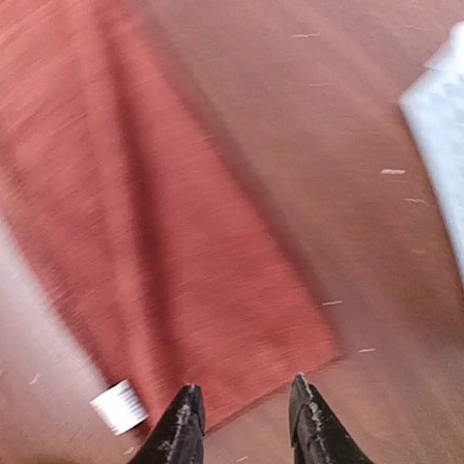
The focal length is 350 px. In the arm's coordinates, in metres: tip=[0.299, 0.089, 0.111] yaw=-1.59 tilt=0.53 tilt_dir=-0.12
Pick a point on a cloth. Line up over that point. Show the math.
Cloth: at (152, 254)
Going straight down, the gripper lands at: (236, 328)
Offset right in the picture ≈ -0.047 m
Offset up in the picture ≈ 0.043 m
Picture right, in the arm's axes = (cos(yaw), sin(yaw)) = (cos(-1.59), sin(-1.59)) = (-0.019, -1.000)
Picture up, in the arm's axes = (-sin(yaw), cos(yaw)) = (1.000, -0.019)
Move = offset right × picture right + offset up × picture up = -0.047 × (-0.019, -1.000) + 0.043 × (1.000, -0.019) = (0.044, 0.046) m
New position = tip + move = (0.299, 0.089) + (0.044, 0.046) = (0.343, 0.135) m
Distance to move = √(0.044² + 0.046²) = 0.064 m
Lined up before moving (within 0.02 m)? 0.064 ≥ 0.02, so no
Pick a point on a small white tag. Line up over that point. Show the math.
Small white tag: at (118, 406)
Going straight down, the gripper lands at: (236, 328)
Offset right in the picture ≈ -0.067 m
Offset up in the picture ≈ -0.044 m
Picture right, in the arm's axes = (cos(yaw), sin(yaw)) = (cos(-1.59), sin(-1.59)) = (-0.019, -1.000)
Picture up, in the arm's axes = (-sin(yaw), cos(yaw)) = (1.000, -0.019)
Move = offset right × picture right + offset up × picture up = -0.067 × (-0.019, -1.000) + (-0.044) × (1.000, -0.019) = (-0.043, 0.068) m
New position = tip + move = (0.299, 0.089) + (-0.043, 0.068) = (0.256, 0.157) m
Distance to move = √((-0.043)² + 0.068²) = 0.080 m
Lined up before moving (within 0.02 m)? 0.080 ≥ 0.02, so no
